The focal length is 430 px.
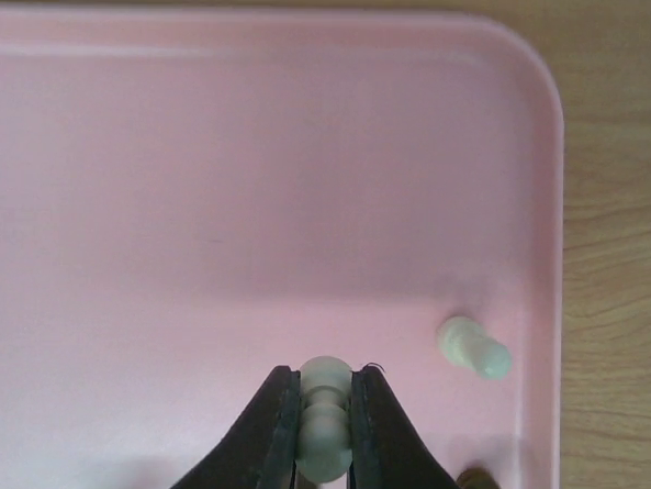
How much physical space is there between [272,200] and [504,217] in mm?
80

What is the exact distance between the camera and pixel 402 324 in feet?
0.485

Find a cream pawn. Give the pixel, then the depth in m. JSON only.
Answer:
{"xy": [325, 415], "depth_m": 0.084}

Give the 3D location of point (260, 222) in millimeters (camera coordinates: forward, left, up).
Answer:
(141, 21, 7)

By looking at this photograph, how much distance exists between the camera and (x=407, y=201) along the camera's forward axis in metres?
0.145

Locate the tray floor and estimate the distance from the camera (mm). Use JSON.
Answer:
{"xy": [191, 141], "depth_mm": 137}

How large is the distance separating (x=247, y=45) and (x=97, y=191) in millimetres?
67

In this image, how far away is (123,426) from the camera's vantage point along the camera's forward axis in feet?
0.463

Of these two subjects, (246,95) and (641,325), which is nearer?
(246,95)

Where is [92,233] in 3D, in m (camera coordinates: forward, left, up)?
(0.136, 0.074, 0.004)

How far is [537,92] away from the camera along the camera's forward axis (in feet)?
0.455

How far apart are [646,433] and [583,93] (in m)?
0.129

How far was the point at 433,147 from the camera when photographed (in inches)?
5.69

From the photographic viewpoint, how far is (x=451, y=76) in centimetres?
14.3

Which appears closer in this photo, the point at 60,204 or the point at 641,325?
the point at 60,204

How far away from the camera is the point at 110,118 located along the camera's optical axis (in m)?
0.134

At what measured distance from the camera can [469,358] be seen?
0.428ft

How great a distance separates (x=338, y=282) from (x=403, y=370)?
0.038 metres
